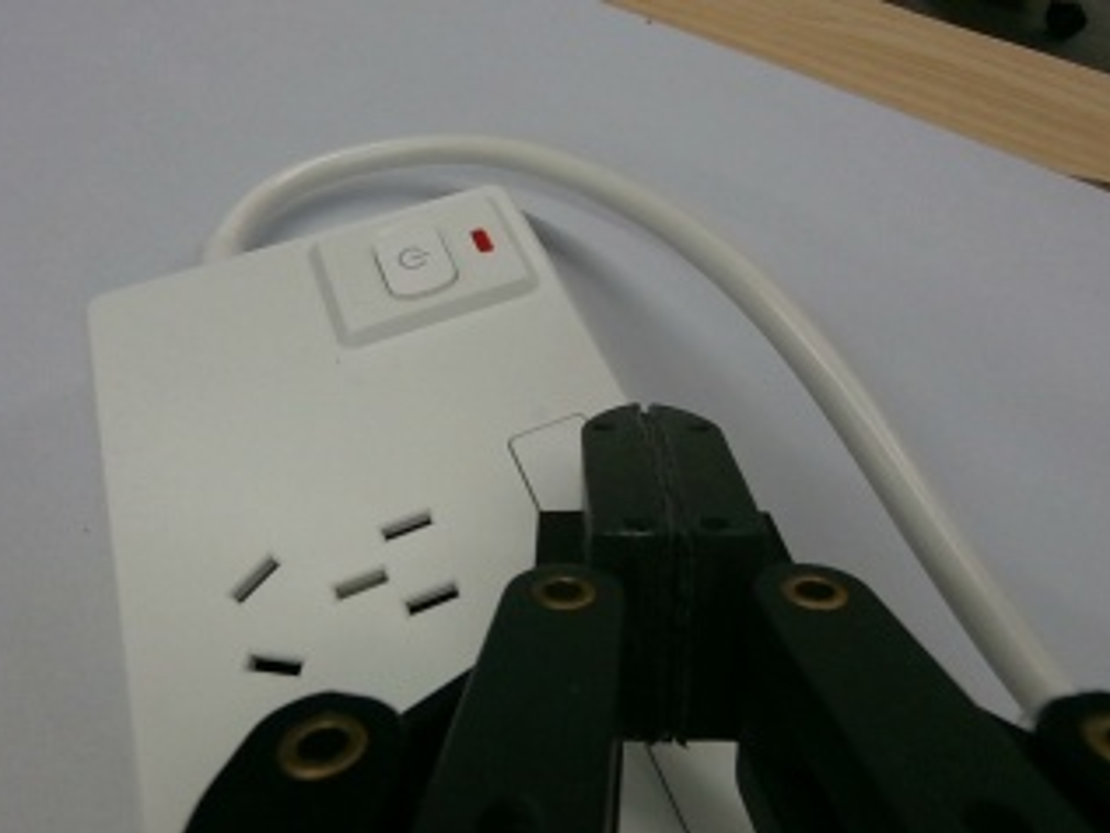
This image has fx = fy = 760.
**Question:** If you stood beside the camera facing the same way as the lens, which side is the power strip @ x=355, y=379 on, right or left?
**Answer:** left

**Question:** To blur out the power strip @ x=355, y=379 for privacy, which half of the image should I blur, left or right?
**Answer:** left

